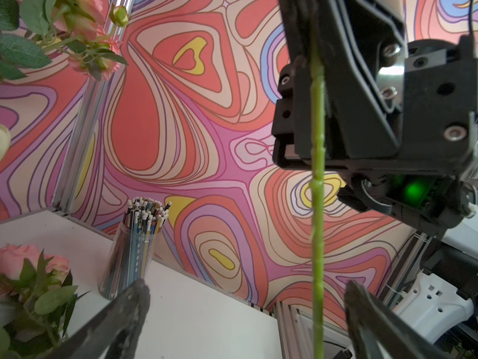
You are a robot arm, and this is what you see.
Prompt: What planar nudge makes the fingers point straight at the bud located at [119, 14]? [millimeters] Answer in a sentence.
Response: For the TCP to aim directly at the bud located at [119, 14], the required in-plane correction is 205 millimeters to the left and 163 millimeters up.

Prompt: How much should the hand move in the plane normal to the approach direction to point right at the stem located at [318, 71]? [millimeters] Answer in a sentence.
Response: The alignment correction needed for the stem located at [318, 71] in the end effector's frame is 29 millimeters to the right and 87 millimeters up.

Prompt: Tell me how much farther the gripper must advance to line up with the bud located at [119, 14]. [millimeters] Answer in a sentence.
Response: The along-axis distance from the fingertips to the bud located at [119, 14] works out to 347 millimeters.

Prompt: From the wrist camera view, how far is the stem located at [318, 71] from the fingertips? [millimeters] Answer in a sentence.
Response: The stem located at [318, 71] lies roughly 95 millimeters from the fingertips.

